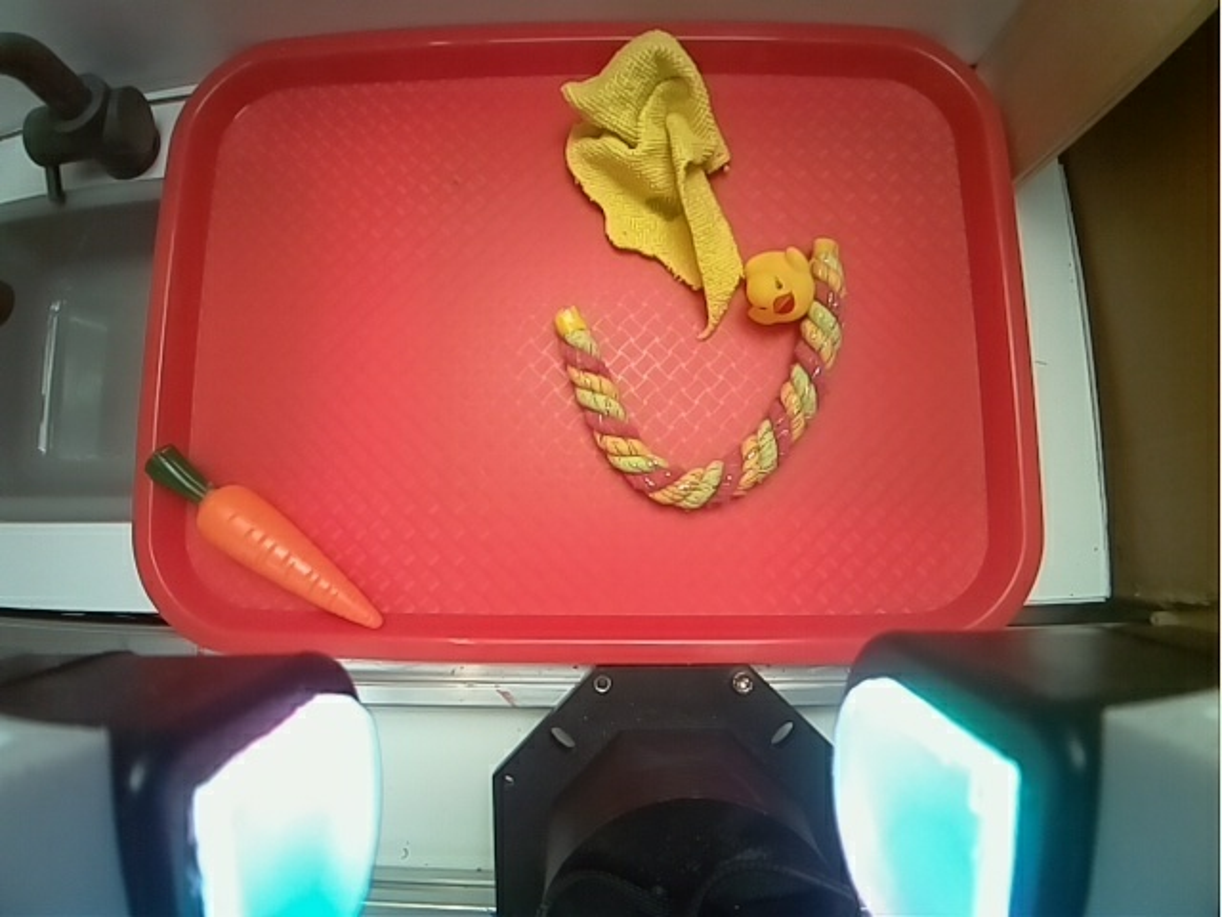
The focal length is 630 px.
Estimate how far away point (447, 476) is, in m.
0.298
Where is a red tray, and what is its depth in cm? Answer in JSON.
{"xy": [382, 285], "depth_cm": 30.9}
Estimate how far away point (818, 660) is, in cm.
26.9
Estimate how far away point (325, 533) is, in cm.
29.6
